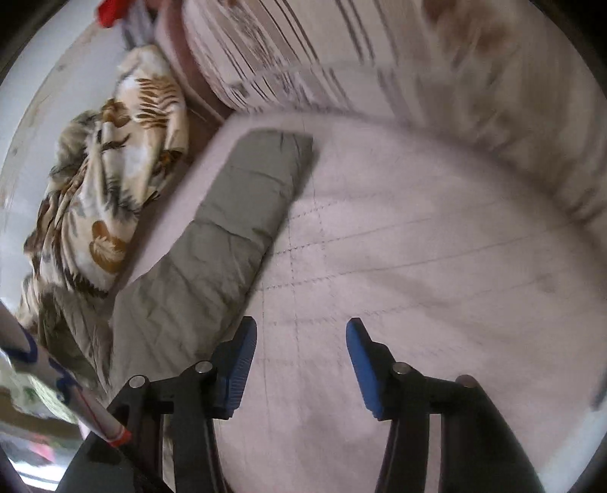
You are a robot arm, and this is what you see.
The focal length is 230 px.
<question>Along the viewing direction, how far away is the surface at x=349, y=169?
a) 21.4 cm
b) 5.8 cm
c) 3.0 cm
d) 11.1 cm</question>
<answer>a) 21.4 cm</answer>
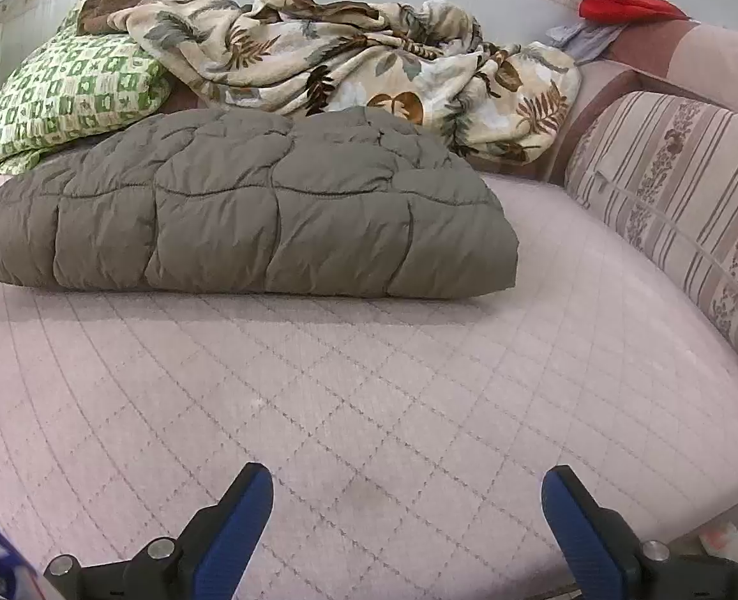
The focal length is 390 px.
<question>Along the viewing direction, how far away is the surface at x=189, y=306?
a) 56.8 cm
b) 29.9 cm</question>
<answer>b) 29.9 cm</answer>
